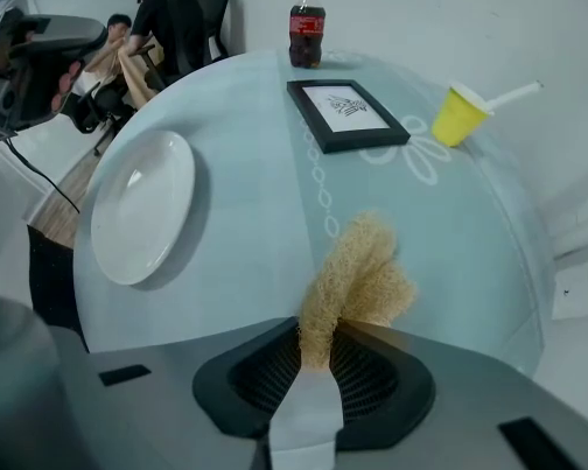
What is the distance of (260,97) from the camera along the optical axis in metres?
0.217

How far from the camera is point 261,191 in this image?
15.2cm

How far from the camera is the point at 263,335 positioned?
82 mm

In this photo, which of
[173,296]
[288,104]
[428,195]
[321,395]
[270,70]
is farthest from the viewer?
[270,70]

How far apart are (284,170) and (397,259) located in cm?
12.6

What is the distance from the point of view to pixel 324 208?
0.474 ft

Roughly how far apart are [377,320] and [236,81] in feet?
1.275

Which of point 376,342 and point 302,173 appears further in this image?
point 302,173

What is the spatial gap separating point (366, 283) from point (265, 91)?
0.953 ft

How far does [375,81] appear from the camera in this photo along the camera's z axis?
0.254m

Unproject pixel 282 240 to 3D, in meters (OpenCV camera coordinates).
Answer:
(-0.008, 0.004, 0.134)

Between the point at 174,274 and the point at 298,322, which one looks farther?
the point at 174,274

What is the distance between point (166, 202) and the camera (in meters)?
0.143

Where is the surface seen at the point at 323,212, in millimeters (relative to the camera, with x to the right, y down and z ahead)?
(24, -18, 143)

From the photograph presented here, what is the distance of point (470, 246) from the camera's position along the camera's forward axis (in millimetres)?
127

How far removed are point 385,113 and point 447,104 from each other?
89 mm

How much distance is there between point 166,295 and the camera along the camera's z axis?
12.0 centimetres

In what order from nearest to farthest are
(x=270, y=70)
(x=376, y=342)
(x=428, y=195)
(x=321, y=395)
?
(x=376, y=342)
(x=321, y=395)
(x=428, y=195)
(x=270, y=70)

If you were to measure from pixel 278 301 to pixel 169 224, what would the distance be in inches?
4.08

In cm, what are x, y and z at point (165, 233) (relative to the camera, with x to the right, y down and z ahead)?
(-10.1, -0.1, 12.5)

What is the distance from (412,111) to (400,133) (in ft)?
0.380

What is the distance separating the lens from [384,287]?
112 mm
